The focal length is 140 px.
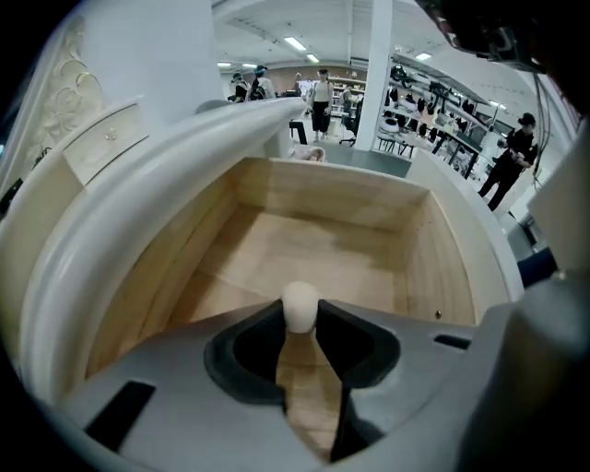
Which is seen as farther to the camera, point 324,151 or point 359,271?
point 324,151

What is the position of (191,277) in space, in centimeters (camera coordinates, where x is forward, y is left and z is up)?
(15.0, 13.6, -5.6)

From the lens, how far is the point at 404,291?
0.13 metres

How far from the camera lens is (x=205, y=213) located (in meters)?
0.16

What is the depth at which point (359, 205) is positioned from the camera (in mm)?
165

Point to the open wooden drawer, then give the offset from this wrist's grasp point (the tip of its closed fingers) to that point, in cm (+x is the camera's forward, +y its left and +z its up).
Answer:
(313, 198), offset (6.8, -1.4, 9.9)

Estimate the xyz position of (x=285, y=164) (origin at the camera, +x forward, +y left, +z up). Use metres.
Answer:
(0.155, 0.014, 0.082)

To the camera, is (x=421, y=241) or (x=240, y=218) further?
(x=240, y=218)

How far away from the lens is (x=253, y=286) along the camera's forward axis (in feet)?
0.47

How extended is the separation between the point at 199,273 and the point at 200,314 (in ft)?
0.17

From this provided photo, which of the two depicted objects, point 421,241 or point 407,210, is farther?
point 407,210

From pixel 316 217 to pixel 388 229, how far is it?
0.10 m

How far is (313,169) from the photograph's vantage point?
0.15m

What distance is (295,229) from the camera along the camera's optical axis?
0.607ft

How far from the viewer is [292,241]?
17.5 cm

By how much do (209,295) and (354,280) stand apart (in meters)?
0.17

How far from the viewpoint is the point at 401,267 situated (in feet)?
0.48

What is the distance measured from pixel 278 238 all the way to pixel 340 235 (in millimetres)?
80
